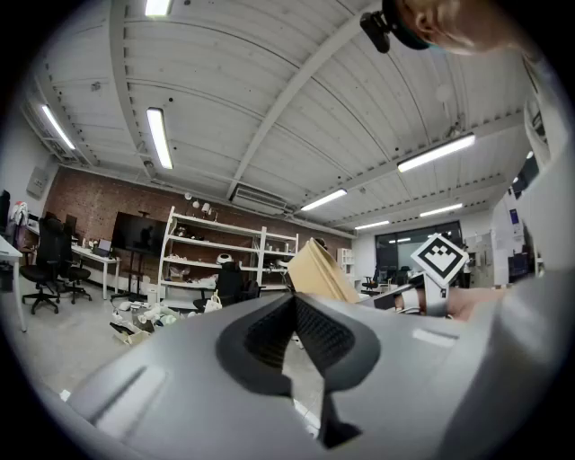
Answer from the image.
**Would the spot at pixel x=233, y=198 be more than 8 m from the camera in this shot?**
no

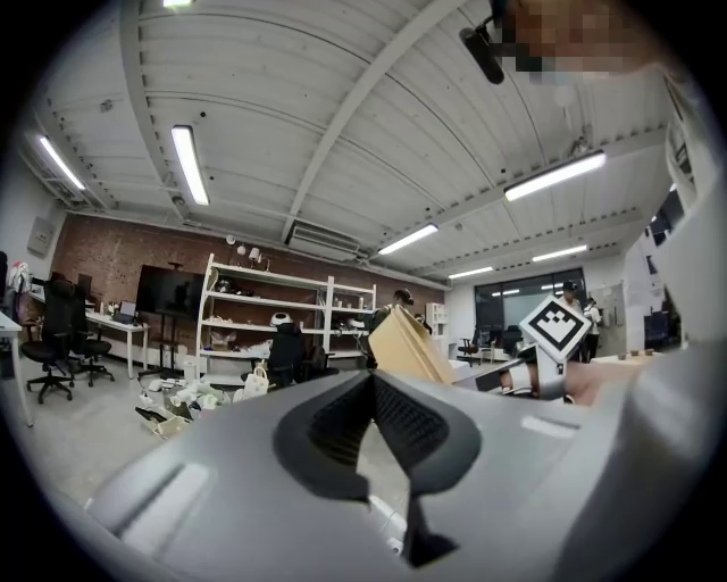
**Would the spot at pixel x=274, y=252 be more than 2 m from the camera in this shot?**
yes

